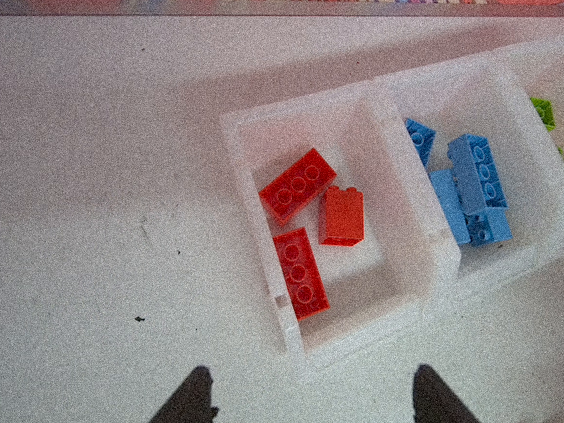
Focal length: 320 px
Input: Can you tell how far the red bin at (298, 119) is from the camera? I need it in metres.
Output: 0.245
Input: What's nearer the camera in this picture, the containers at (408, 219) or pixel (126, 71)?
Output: containers at (408, 219)
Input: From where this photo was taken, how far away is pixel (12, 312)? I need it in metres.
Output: 0.262
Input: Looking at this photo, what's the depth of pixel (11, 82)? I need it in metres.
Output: 0.307
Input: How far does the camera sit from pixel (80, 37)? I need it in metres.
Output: 0.324
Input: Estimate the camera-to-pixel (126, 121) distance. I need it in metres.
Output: 0.307
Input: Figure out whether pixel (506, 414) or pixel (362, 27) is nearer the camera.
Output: pixel (506, 414)
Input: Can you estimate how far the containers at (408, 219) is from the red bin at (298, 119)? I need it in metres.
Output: 0.107
